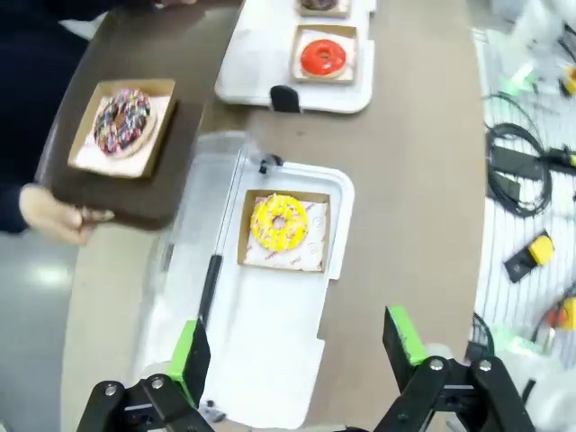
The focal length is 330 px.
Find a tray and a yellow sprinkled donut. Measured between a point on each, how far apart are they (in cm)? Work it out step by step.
Tray: at (266, 348), depth ≈ 51.3 cm
Yellow sprinkled donut: at (284, 207), depth ≈ 52.8 cm
Difference across the image ≈ 23.6 cm
Depth difference = 52.8 - 51.3 = 1.5 cm
Distance = sqrt(difference across the image^2 + depth difference^2) = sqrt(23.6^2 + 1.5^2) = 23.6 cm
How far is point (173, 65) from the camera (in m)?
0.407
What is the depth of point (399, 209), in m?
0.538
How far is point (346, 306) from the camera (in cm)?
51.8
